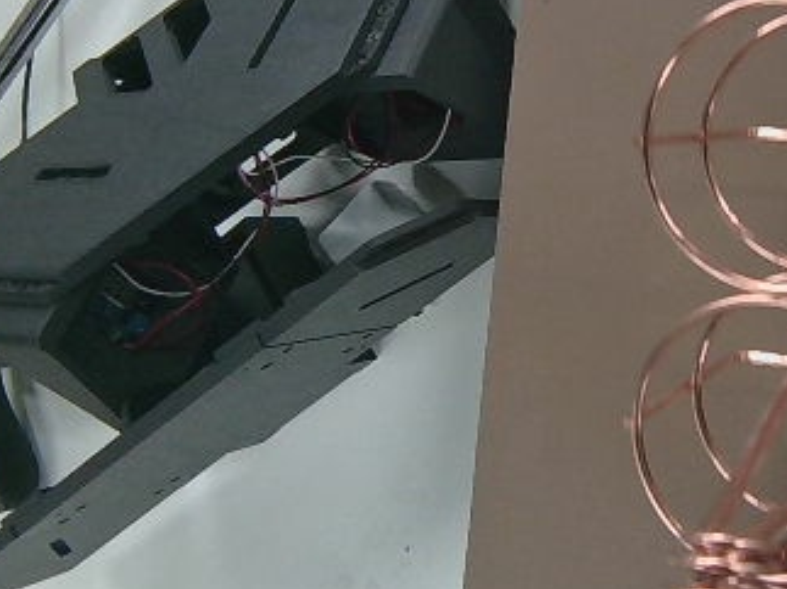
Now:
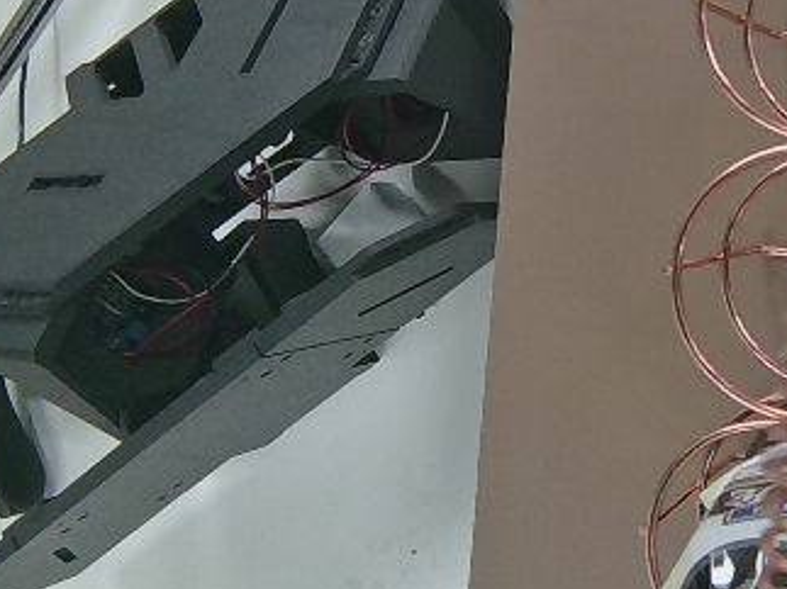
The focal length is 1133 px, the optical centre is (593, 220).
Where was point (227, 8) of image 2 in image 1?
[235, 6]
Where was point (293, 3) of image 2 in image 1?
[300, 2]
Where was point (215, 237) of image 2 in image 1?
[217, 233]
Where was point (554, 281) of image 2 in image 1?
[553, 278]
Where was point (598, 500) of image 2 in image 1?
[593, 494]
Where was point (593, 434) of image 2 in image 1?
[589, 429]
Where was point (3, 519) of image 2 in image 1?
out of view
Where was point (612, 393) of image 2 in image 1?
[609, 388]
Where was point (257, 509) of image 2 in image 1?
[252, 506]
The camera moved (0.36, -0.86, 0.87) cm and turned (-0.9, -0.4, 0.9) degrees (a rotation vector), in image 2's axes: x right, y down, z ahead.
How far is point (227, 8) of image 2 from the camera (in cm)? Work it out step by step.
Match in image 1: (235, 6)
Lens distortion: small
With the camera's turn undone = (235, 6) rotated by (0.9, 0.4, -0.9) degrees = (239, -6)
Shift in y = -6 - 8 = -14 px
Pixels from centre = -6 - 220 = -226 px
Depth = (focal length × move down - pixels from centre × move ahead) / shift = (1133 × (-0.86) - (-226) × 0.87) / (-14) = (-974.38 - (-196.62)) / (-14) = -777.76 / (-14) = 55.6 cm
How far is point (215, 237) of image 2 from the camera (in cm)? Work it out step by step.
Match in image 1: (217, 233)
Lens distortion: small
With the camera's turn undone = (217, 233) rotated by (0.9, 0.4, -0.9) degrees = (226, 221)
Shift in y = 221 - 237 = -16 px
Pixels from centre = 221 - 220 = 1 px
Depth = (focal length × move down - pixels from centre × move ahead) / shift = (1133 × (-0.86) - 1 × 0.87) / (-16) = (-974.38 - 0.87) / (-16) = -975.25 / (-16) = 61.0 cm
